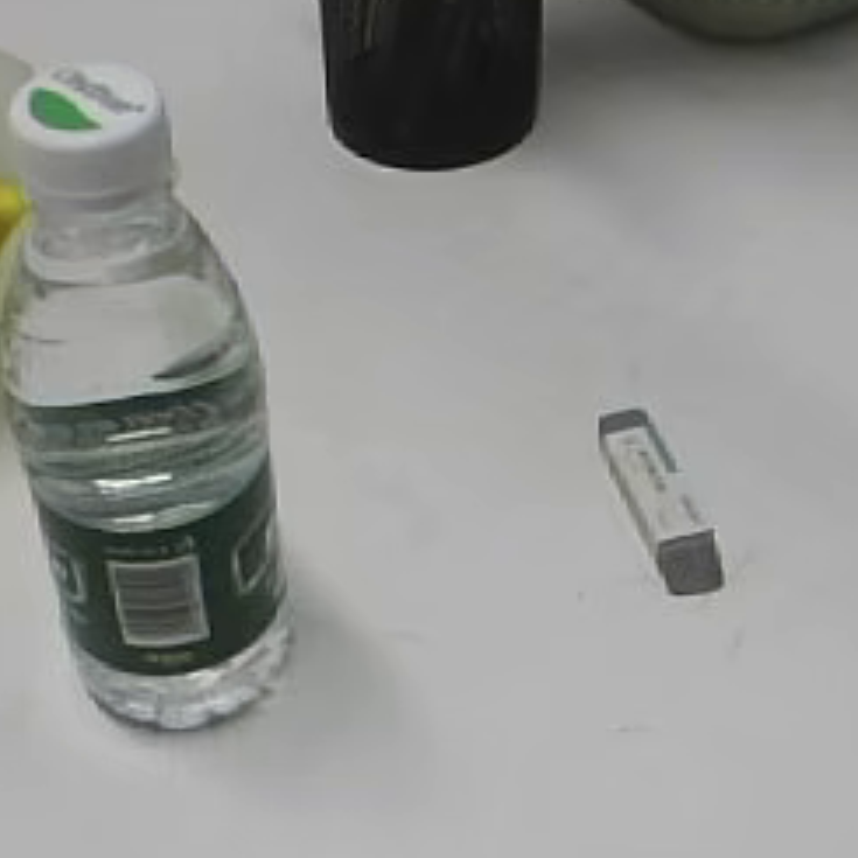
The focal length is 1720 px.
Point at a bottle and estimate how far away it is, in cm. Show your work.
Position in the image: (134, 372)
Opposite edges: (11, 418), (259, 373)
Size in the image = √((259 − 11)² + (418 − 373)²) = 252 px
Physical size ≈ 5.6 cm
Depth = focal length × physical size ÷ size in the image = 1720 × 5.6 ÷ 252 = 38.2 cm
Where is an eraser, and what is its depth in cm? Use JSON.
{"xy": [642, 464], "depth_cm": 49.0}
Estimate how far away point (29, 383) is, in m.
0.37
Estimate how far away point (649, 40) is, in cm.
65.9
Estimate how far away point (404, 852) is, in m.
0.42
